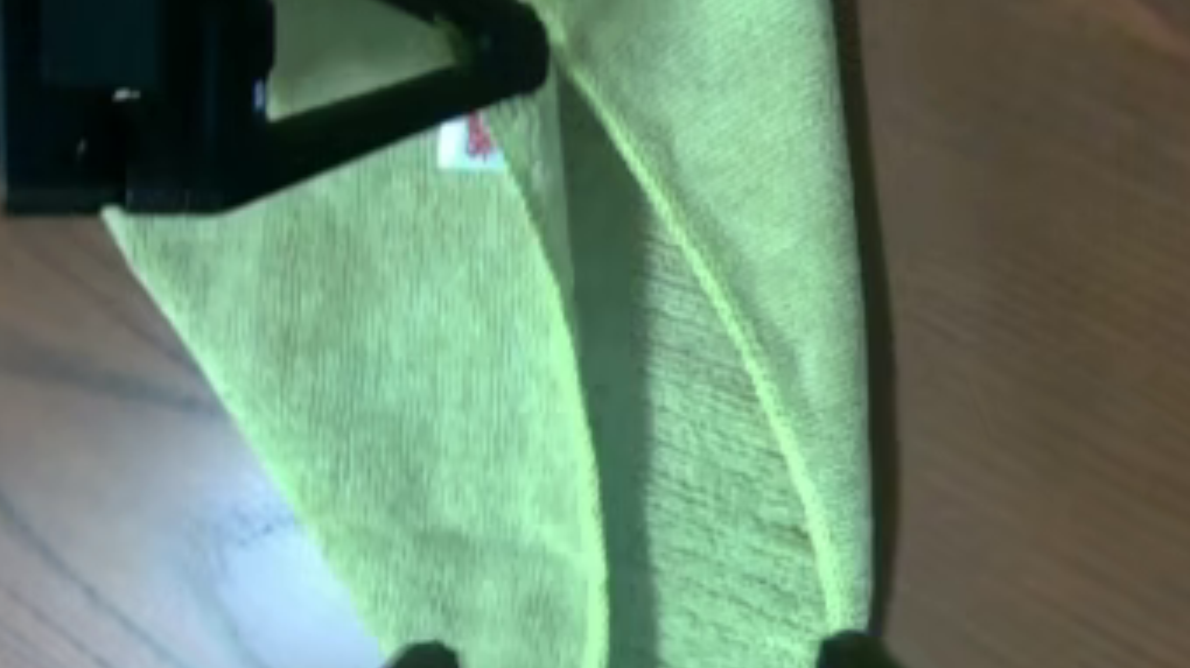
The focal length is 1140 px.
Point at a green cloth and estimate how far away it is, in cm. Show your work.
Pixel: (533, 351)
Edge pixels: (191, 347), (855, 268)
Span in the image = √((855 - 191)² + (347 - 268)²) = 669 px
Actual span ≈ 16.7 cm
Depth = focal length · actual span / span in the image = 1140 · 16.7 / 669 = 28.5 cm
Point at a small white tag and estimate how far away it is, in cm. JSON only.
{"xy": [470, 152], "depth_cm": 26.5}
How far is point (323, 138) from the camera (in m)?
0.201
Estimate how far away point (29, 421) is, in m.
0.312
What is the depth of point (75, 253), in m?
0.303
